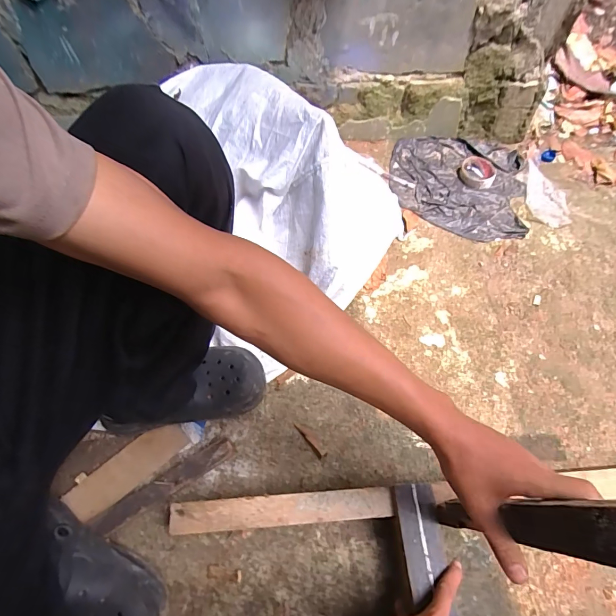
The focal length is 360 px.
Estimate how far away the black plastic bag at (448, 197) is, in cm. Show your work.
Edge pixels: (388, 185), (525, 186)
Real size ≈ 34.2 cm
Apparent size = √((525 - 388)² + (186 - 185)²) = 137 px
Depth = focal length · real size / apparent size = 360 · 34.2 / 137 = 89.9 cm
